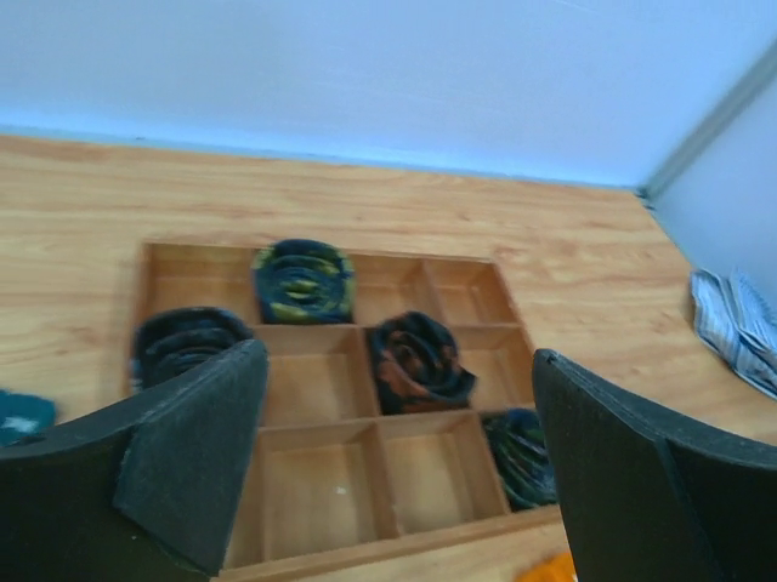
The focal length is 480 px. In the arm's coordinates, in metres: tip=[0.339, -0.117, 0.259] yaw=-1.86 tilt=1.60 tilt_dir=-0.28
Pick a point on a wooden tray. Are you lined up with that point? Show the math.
Wooden tray: pixel (352, 485)
Spot straight below the gripper: (281, 543)
Gap right in the image: about 0.046 m
Gap up in the image: about 0.046 m
Image right, in the arm's axes = (cos(yaw), sin(yaw)) = (cos(-1.86), sin(-1.86)) = (-0.285, -0.958)
Image up, in the arm's axes = (-sin(yaw), cos(yaw)) = (0.958, -0.285)
Move = gap right * image right + gap up * image up = 0.046 * (-0.285, -0.958) + 0.046 * (0.958, -0.285) = (0.031, -0.057) m
Target = tip + move = (0.339, -0.117) + (0.031, -0.057) = (0.370, -0.174) m
Distance to move = sqrt(0.031^2 + (-0.057)^2) = 0.065 m
Lined up (within 0.02 m)? 0.065 >= 0.02, so no
